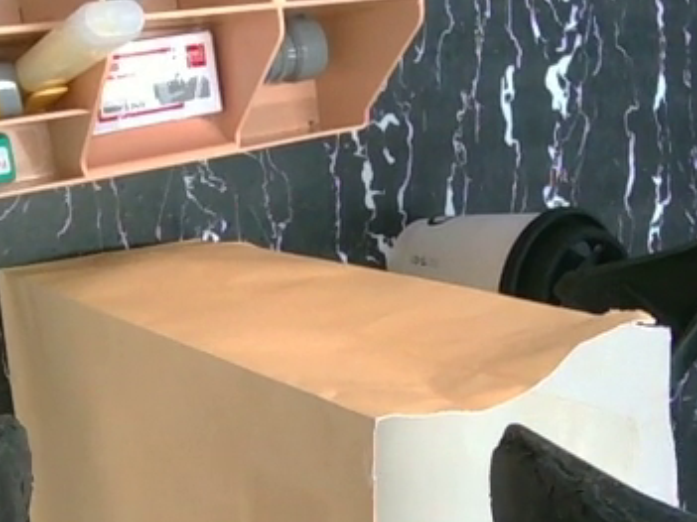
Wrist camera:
How far into the scene is the point at x=646, y=417, counting from the camera? Answer in a sentence. It's about 255 millimetres away.
Please verify whether the lens is less than 200 millimetres from the point at x=463, y=175. Nope
How far does the bag at x=219, y=475 sit from the point at x=551, y=163? Tell me briefly. Approximately 454 millimetres.
Depth-wise, how much farther is the point at x=551, y=163 than the bag at x=219, y=475? Answer in a sentence. It's 396 millimetres farther away.
How far from the camera would you say the point at x=211, y=439 is? Answer in a sentence. I'd estimate 239 millimetres.
